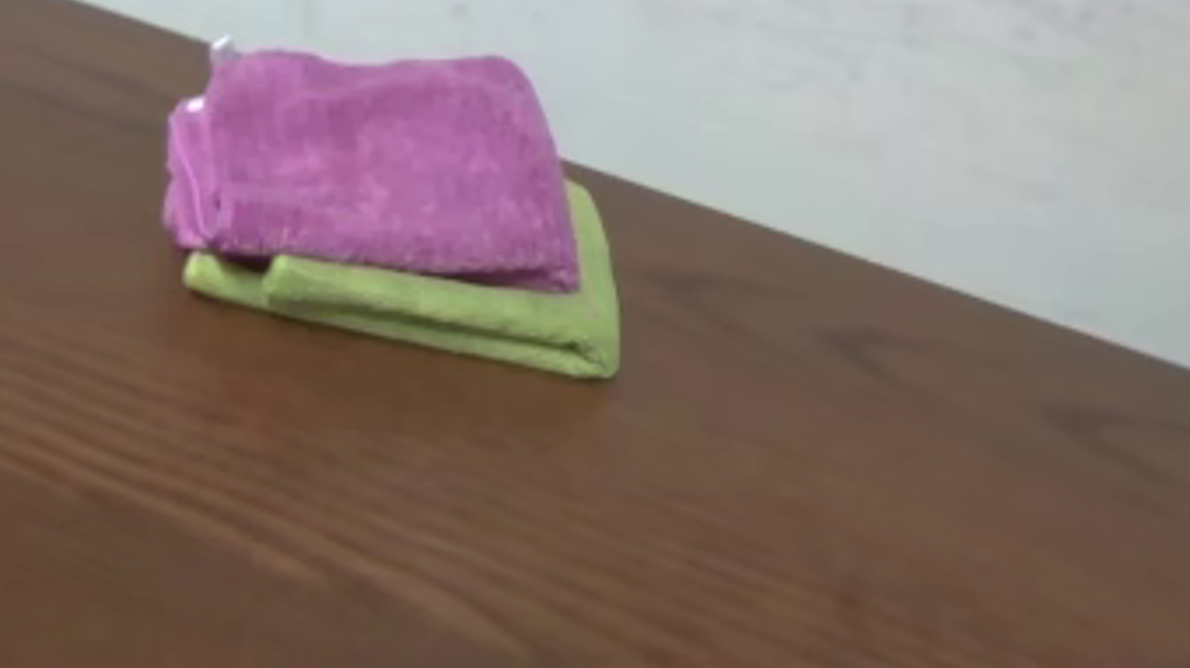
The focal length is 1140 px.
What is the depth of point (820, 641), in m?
0.365
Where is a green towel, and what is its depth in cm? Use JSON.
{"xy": [537, 330], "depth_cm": 44.1}
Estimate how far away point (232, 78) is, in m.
0.451
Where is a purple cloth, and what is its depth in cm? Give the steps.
Position in the image: (344, 162)
Edge pixels: (168, 158), (563, 175)
Size in the image = sqrt((563 - 168)^2 + (175 - 158)^2) = 395 px
Actual size ≈ 15.4 cm
Distance = focal length * actual size / size in the image = 1140 * 15.4 / 395 = 44.4 cm
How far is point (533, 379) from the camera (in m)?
0.443
